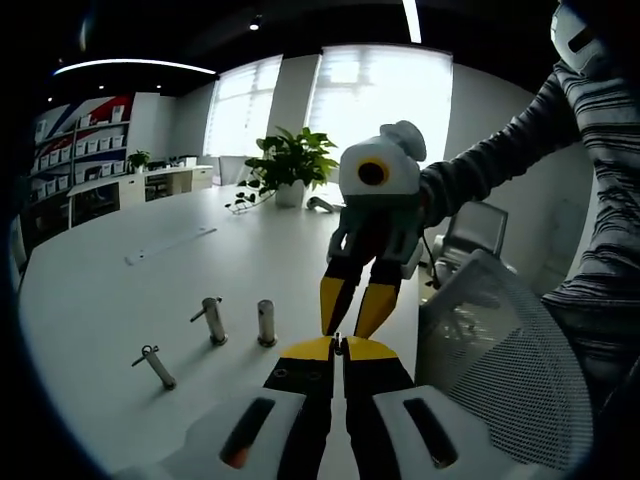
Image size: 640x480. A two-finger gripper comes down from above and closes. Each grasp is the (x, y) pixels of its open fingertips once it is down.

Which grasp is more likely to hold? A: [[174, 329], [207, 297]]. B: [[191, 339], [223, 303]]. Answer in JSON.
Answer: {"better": "B", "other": "misses"}

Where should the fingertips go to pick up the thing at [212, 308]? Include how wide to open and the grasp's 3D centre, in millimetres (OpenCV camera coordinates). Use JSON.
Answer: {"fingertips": [[200, 308], [230, 333]], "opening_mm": 64, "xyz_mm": [-149, 94, 222]}

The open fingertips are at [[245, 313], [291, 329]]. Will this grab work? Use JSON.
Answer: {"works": true}

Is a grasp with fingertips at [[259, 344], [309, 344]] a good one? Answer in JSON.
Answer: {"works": false, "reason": "misses"}

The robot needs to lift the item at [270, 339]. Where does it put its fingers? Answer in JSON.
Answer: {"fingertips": [[246, 325], [285, 319]]}

